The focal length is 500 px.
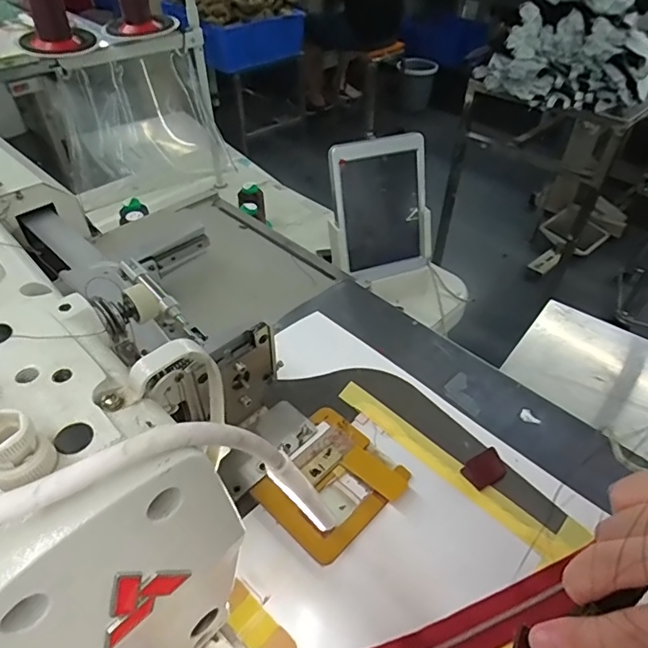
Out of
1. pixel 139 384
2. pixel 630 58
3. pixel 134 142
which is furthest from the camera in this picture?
pixel 630 58

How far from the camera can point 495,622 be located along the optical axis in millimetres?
364

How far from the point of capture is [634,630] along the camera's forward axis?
19.7cm

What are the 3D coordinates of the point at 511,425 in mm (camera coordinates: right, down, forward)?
(189, 102, 497)

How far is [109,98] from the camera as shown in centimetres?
84.3

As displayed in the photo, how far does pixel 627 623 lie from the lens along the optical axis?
0.199 m

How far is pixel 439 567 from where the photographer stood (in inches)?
15.68

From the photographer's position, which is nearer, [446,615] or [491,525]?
[446,615]

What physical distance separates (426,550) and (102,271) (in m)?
0.389

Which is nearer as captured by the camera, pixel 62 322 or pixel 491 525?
pixel 62 322

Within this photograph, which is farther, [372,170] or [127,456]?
[372,170]

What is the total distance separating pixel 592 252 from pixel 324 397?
219.8cm

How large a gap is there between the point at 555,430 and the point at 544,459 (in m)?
0.040

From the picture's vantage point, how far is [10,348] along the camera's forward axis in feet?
0.679

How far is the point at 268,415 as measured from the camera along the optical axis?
481 millimetres

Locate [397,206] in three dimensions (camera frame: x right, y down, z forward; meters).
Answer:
(0.112, -0.179, 0.754)

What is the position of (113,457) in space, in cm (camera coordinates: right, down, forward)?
(-6.9, 4.3, 16.2)

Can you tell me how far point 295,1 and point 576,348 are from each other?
7.329 ft

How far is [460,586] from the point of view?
1.271 feet

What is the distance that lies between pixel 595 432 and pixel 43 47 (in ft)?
2.974

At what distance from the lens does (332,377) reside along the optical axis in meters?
0.535

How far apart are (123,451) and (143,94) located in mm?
862

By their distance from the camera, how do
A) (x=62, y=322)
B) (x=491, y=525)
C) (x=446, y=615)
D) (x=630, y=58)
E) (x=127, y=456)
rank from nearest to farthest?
(x=127, y=456), (x=62, y=322), (x=446, y=615), (x=491, y=525), (x=630, y=58)
